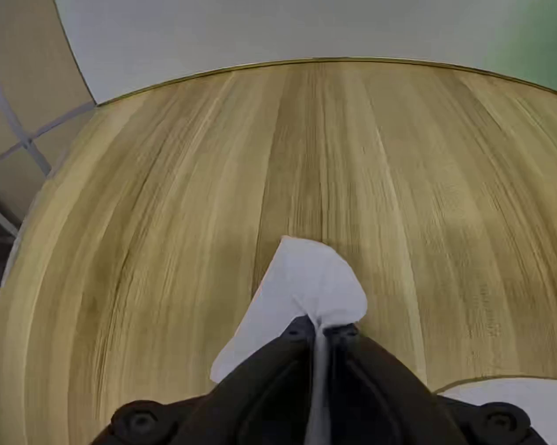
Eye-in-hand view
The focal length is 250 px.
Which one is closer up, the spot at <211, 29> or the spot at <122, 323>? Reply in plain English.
I'd say the spot at <122, 323>.
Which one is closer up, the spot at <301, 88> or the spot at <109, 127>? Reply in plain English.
I'd say the spot at <301, 88>.
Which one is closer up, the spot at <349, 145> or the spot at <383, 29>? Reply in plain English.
I'd say the spot at <349, 145>.
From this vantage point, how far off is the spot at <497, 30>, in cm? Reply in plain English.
17.3 cm from the camera.
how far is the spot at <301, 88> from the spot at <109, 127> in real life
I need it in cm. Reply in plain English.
Close to 27.7 cm.
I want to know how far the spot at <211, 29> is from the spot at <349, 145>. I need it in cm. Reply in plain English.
It comes to 25.4 cm.
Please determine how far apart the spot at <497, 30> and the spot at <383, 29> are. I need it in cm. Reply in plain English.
Roughly 16.9 cm in a straight line.
